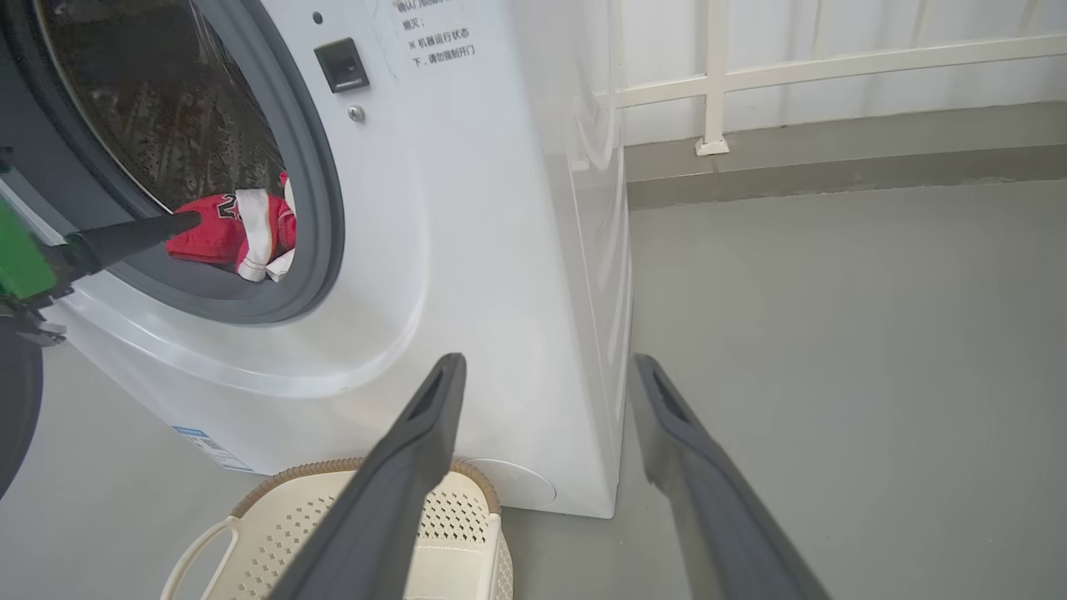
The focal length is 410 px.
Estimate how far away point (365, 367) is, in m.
0.338
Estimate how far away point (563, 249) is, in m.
0.219
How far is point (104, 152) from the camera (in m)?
0.340
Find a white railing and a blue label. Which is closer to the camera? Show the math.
White railing: pixel (834, 66), depth ≈ 75.9 cm
Blue label: pixel (209, 445), depth ≈ 52.0 cm
Comparison: 52.0 < 75.9
Closer: blue label
